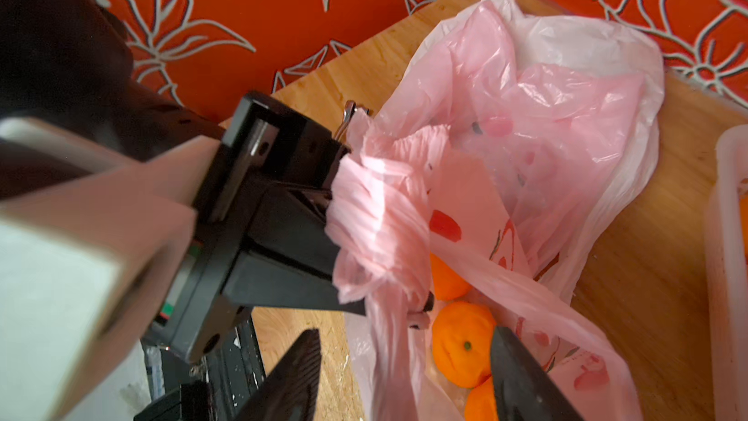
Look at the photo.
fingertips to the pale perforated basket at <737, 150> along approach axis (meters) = 0.230
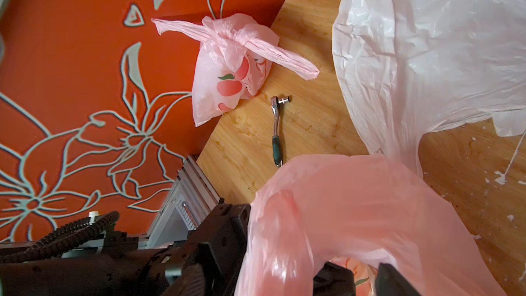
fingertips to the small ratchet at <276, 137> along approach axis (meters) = 0.395
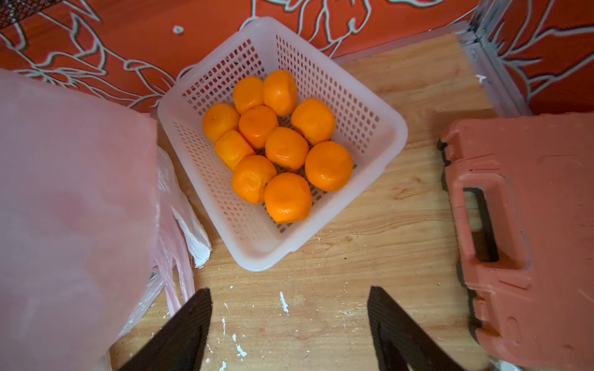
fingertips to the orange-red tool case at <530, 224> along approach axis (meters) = 0.130
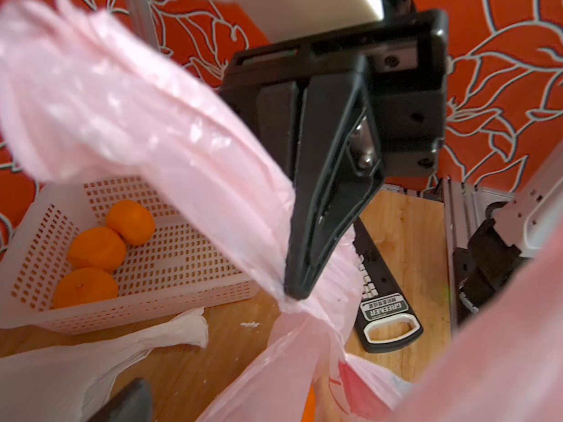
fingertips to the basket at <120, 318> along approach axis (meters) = 0.254
